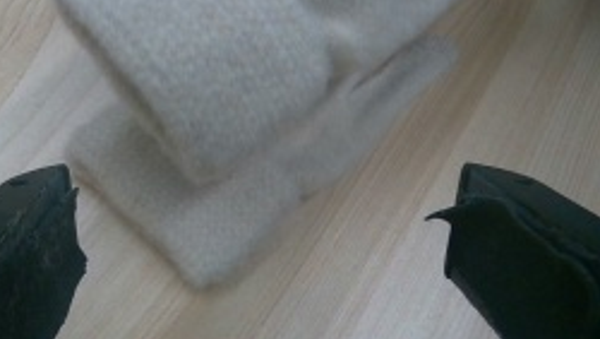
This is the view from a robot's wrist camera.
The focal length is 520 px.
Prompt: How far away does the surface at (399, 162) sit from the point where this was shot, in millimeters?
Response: Maybe 229mm.

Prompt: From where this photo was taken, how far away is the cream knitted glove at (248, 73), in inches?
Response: It's roughly 5.7in from the lens.

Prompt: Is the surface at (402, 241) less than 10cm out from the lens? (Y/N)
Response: N.

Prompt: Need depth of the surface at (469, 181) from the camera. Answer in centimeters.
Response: Depth: 10.2cm.

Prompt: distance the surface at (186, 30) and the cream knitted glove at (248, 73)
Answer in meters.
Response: roughly 0.020m

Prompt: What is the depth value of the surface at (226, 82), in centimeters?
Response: Close to 14.3cm.

